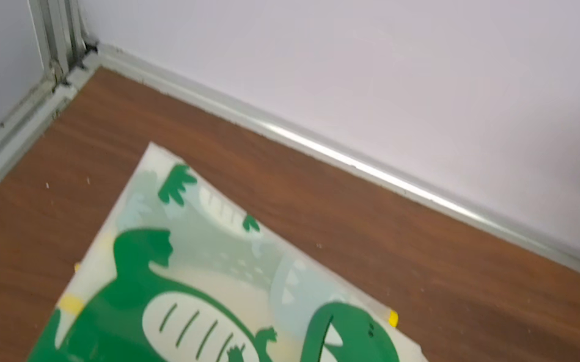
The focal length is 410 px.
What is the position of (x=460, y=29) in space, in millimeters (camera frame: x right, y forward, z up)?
(138, 373, 109)

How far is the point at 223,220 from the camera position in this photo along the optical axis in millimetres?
261

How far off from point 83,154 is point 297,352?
25.5 centimetres

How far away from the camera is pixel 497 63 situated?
0.380 metres

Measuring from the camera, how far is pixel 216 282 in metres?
0.236

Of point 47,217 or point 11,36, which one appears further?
point 11,36

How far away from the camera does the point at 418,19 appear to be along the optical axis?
37.6cm

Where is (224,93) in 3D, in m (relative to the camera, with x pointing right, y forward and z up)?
(-0.071, 0.467, 0.082)

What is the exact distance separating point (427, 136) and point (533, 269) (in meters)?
0.177

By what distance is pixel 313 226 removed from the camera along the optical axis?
0.385 m

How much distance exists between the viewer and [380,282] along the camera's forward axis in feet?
1.194

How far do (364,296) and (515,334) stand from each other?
0.175 meters

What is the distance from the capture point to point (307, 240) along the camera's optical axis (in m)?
0.372

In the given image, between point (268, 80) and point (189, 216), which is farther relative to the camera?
point (268, 80)

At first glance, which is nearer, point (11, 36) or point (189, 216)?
point (189, 216)

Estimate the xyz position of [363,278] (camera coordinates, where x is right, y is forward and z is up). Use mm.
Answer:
(66, 363, -83)

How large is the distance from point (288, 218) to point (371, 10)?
176 millimetres

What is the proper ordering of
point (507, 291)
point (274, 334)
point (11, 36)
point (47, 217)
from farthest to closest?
point (507, 291) > point (11, 36) > point (47, 217) > point (274, 334)

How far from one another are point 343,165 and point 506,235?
0.194 metres

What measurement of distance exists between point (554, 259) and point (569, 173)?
98 mm

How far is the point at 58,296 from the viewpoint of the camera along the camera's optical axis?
0.275 metres

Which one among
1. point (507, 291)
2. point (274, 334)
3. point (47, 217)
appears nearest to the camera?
point (274, 334)

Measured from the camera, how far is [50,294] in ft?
0.901
